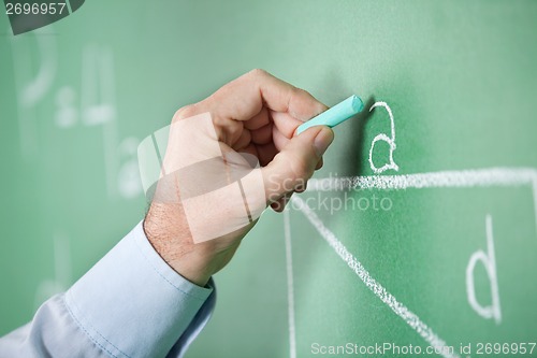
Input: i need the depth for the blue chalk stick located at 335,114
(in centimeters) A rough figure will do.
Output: 48 centimeters.
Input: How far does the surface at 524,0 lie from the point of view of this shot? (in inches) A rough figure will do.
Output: 15 inches.
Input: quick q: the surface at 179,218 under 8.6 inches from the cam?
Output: No.
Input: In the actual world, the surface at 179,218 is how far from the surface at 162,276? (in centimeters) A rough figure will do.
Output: 4 centimeters.
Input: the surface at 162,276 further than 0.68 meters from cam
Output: No.
